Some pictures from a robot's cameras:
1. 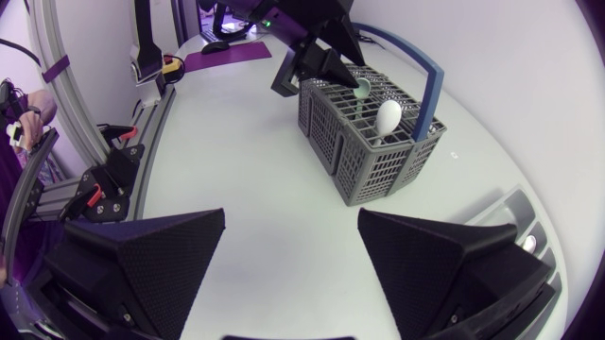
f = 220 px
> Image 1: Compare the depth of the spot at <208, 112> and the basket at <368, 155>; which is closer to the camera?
the basket at <368, 155>
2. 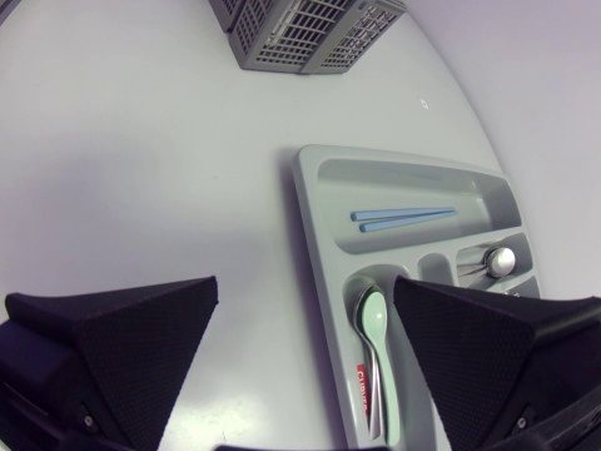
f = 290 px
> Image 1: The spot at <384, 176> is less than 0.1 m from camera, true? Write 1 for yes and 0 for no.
0
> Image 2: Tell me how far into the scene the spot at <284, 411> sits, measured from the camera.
0.159 m
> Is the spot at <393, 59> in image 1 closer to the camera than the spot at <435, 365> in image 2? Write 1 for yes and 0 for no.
0
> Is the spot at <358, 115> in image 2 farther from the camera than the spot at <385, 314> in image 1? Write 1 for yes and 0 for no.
1
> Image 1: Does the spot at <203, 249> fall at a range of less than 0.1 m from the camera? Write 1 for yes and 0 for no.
1
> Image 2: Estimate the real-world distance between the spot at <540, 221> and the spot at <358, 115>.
0.492 m
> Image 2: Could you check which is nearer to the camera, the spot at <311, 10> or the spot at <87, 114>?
the spot at <87, 114>
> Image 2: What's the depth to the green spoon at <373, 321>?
0.195 m
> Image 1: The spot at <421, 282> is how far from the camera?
0.051 m
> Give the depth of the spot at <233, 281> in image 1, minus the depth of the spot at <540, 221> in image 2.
-0.230 m
